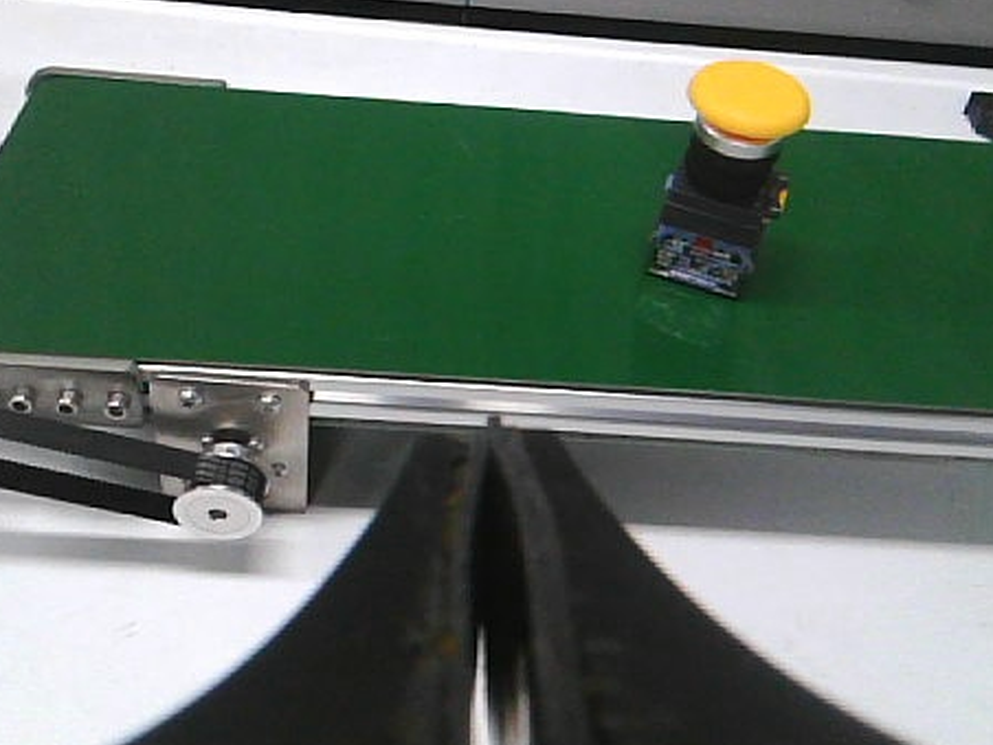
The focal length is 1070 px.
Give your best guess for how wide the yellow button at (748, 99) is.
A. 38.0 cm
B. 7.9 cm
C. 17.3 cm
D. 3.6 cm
D
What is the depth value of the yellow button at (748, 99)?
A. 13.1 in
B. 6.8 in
A
